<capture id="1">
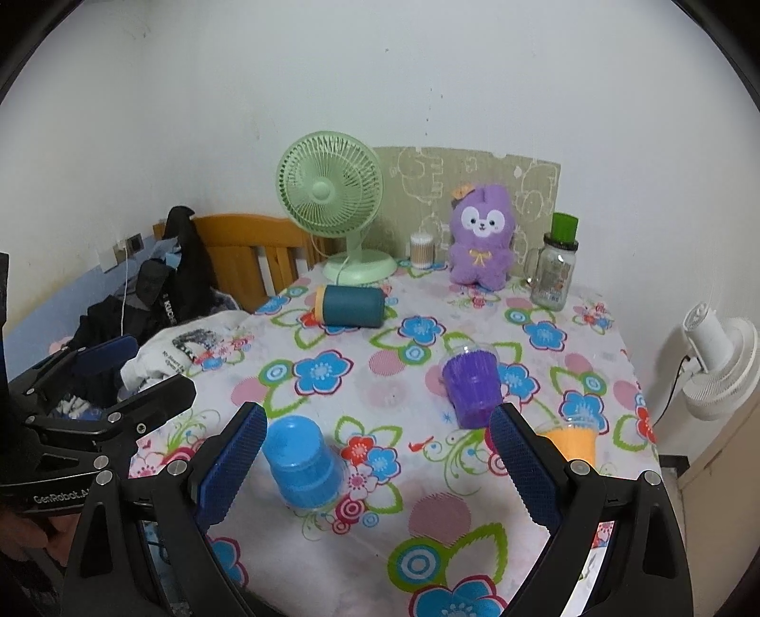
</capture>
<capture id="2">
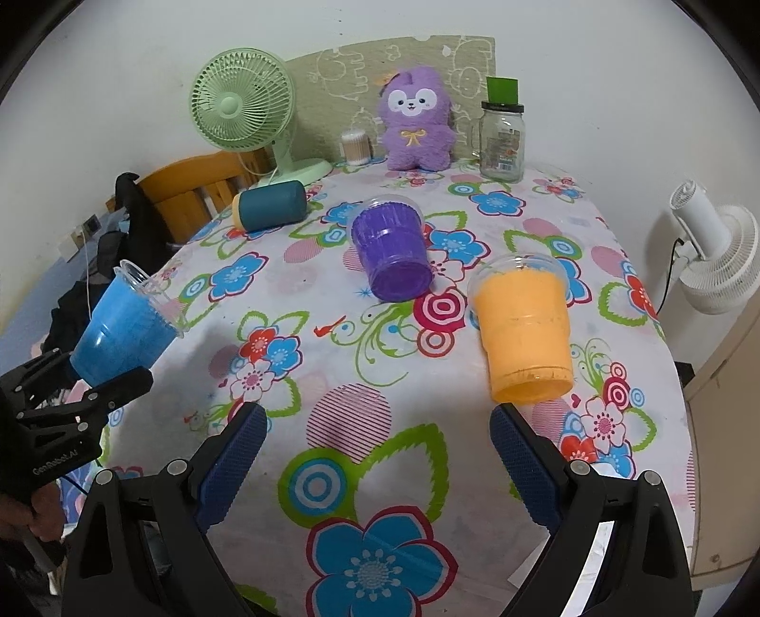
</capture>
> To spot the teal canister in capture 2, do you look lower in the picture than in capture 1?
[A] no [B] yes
[A] no
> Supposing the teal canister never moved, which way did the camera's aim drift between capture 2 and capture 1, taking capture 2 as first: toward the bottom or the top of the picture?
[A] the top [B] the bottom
[A] the top
